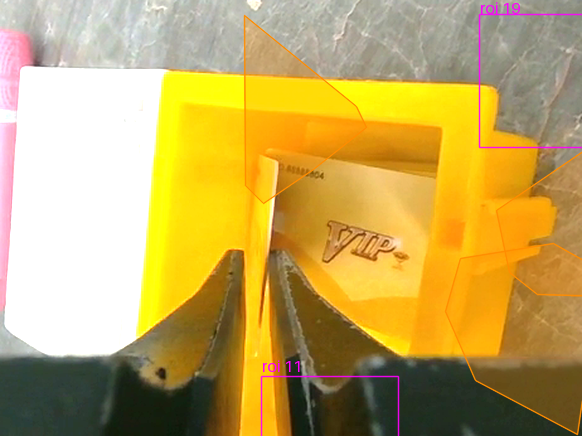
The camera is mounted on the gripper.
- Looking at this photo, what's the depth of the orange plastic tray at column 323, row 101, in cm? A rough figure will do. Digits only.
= 15
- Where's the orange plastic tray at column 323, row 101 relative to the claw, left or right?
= right
